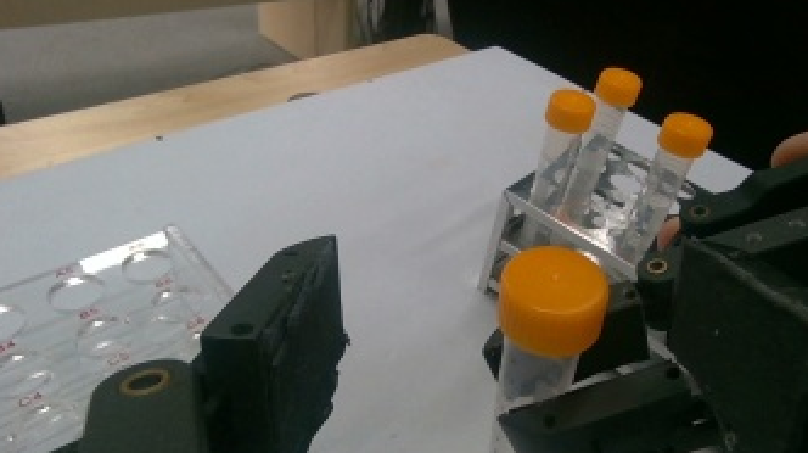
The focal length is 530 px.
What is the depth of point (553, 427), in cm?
11.2
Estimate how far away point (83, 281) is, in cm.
18.9
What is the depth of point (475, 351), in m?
0.28
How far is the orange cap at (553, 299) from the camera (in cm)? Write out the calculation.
Actual span ≈ 2.2 cm
Edges: (553, 247), (553, 356)
Apparent span = 356 − 247 = 109 px
Distance from the camera = focal length × actual span / apparent span = 530 × 2.2 / 109 = 10.7 cm
